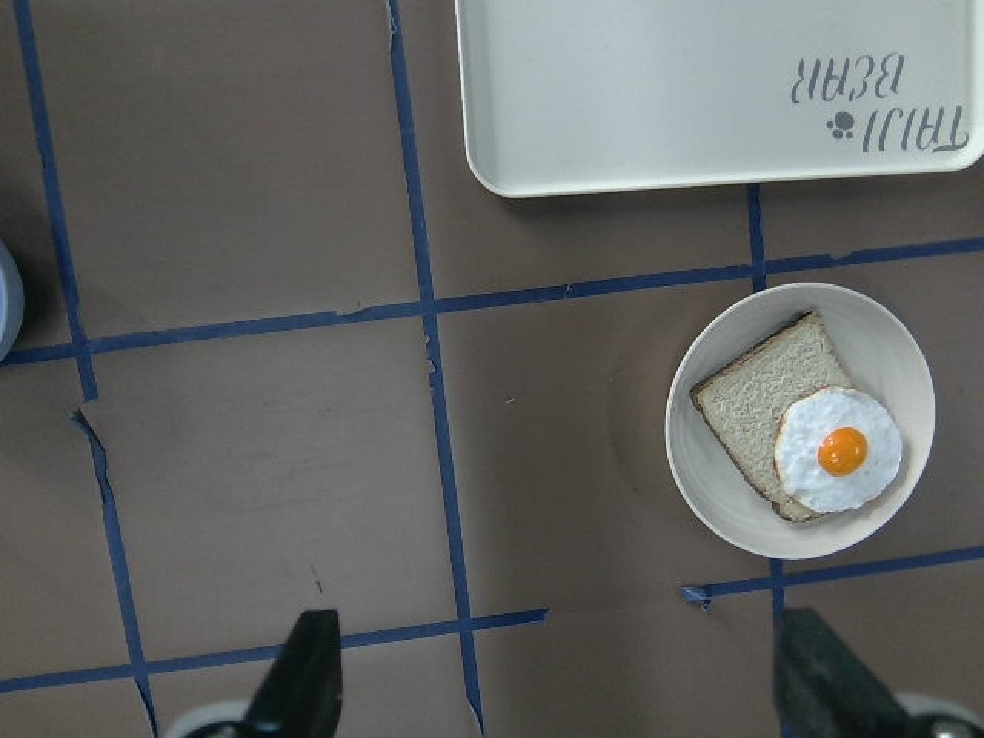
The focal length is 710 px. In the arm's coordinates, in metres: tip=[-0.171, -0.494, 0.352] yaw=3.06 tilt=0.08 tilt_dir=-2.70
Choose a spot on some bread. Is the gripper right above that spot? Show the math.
Bread: pixel (743, 400)
Where the gripper would land: (481, 416)
Offset right in the picture: about 0.186 m
Offset up in the picture: about 0.008 m
Picture right, in the arm's axes = (cos(yaw), sin(yaw)) = (cos(3.06), sin(3.06)) = (-0.997, 0.082)
Picture up, in the arm's axes = (-sin(yaw), cos(yaw)) = (-0.082, -0.997)
Move = offset right * picture right + offset up * picture up = 0.186 * (-0.997, 0.082) + 0.008 * (-0.082, -0.997) = (-0.186, 0.007) m
New position = tip + move = (-0.171, -0.494) + (-0.186, 0.007) = (-0.357, -0.487) m
Distance to move = sqrt((-0.186)^2 + 0.007^2) = 0.186 m
Lined up (within 0.02 m)? 0.186 >= 0.02, so no
